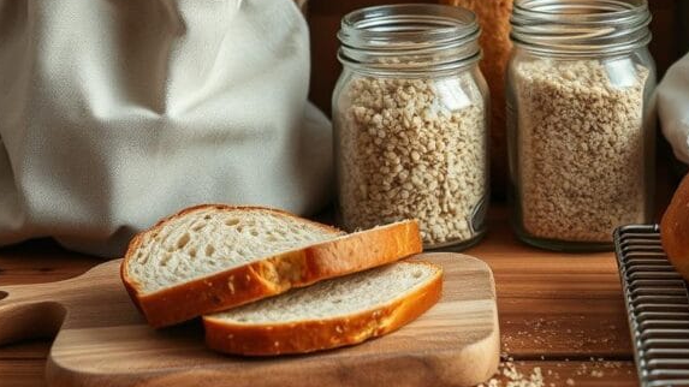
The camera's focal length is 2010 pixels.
Q: Where along the depth axis is the sliced bread slice located at (244, 259), counting from the camera? Use centimeters. Roughly is fine. Don't use digits.
A: One hundred fourteen centimetres
Q: Let me know the depth of the glass jar with grain located at (581, 115). Use centimeters. Roughly is fine. Don't use digits.
A: One hundred twenty-four centimetres
Q: Find the distance between point (421, 290) and the camera. Use centimeters. Roughly is fine. Don't use digits.
A: One hundred eleven centimetres
Q: What's the distance from my viewpoint to point (298, 302)? Use centimeters. Roughly is fine. Don't use digits.
A: One hundred eleven centimetres
Q: Calculate the distance from the glass jar with grain located at (581, 115) to point (534, 88). Use centimeters. Roughly is fine. Don't use digits.
A: Three centimetres
Q: what depth is point (534, 88) at
Use centimeters. Roughly is fine. Don't use digits.
A: One hundred twenty-five centimetres
